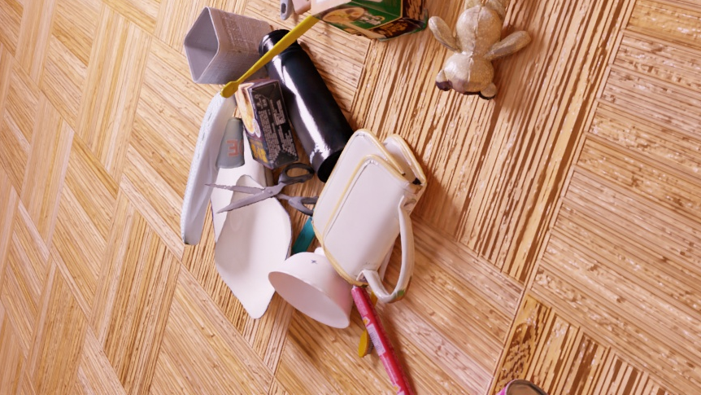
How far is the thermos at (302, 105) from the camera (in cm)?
101.7
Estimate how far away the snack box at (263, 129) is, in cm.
103.7
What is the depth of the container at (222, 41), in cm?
113.3
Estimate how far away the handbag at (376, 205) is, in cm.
86.5
